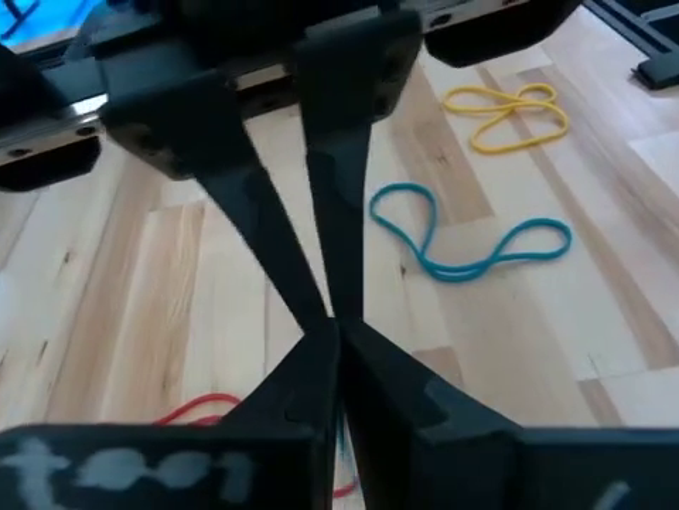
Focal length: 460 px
How far off is the surface at (309, 51) from whoever took this picture?
[A] 3.9 inches [B] 6.0 inches
=> A
Seen from the camera, which is farther off, the surface at (2, 160) or the surface at (0, 418)?
[A] the surface at (0, 418) [B] the surface at (2, 160)
=> A
Measure how far the surface at (664, 414) and the surface at (528, 193) are from each other.
[A] 5.1 inches [B] 10.5 inches [C] 21.4 inches [D] 43.5 inches
=> A
In this picture, how far from the camera is the surface at (528, 193)?
[A] 24.8 inches [B] 38.0 inches [C] 10.6 inches [D] 16.3 inches
=> C
